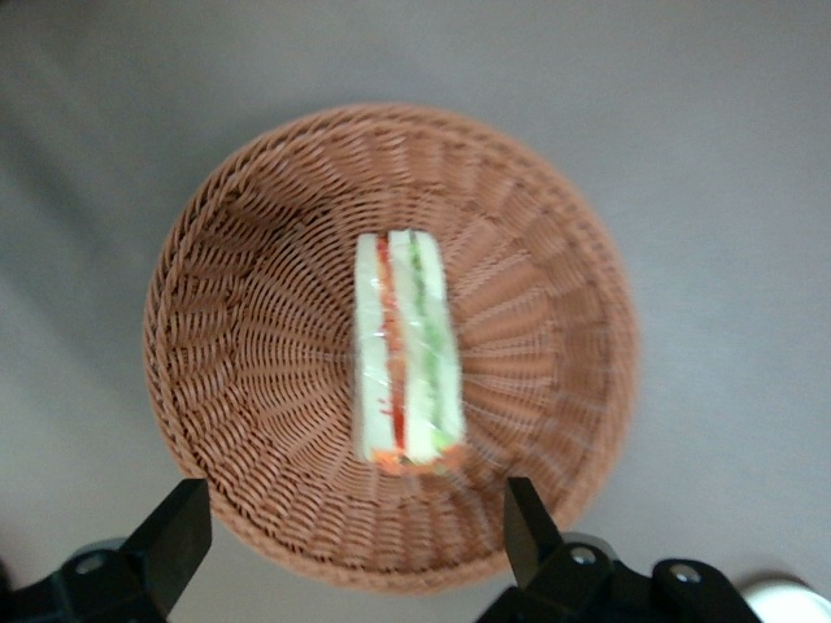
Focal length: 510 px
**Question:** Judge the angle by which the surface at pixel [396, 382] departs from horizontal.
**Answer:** 52 degrees

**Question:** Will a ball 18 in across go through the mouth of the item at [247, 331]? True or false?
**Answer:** False

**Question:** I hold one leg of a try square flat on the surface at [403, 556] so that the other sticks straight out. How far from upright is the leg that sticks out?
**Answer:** 58 degrees

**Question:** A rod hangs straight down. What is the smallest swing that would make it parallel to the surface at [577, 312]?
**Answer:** 34 degrees

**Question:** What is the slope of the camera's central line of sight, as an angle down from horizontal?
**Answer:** 79 degrees

